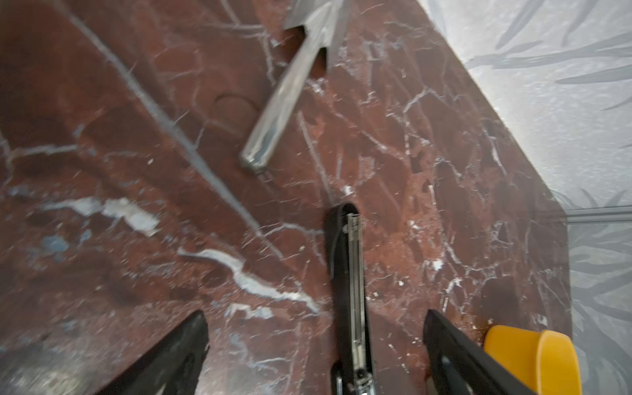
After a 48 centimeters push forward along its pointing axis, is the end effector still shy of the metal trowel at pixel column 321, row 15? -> nope
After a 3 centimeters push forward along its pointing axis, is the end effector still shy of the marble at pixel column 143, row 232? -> yep
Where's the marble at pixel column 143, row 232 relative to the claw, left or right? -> It's left for the marble at pixel column 143, row 232.
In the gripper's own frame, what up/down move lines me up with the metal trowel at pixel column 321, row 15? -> You'd move 14.0 centimeters up.
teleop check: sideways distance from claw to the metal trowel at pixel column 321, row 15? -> 1.0 centimeters to the right or so.
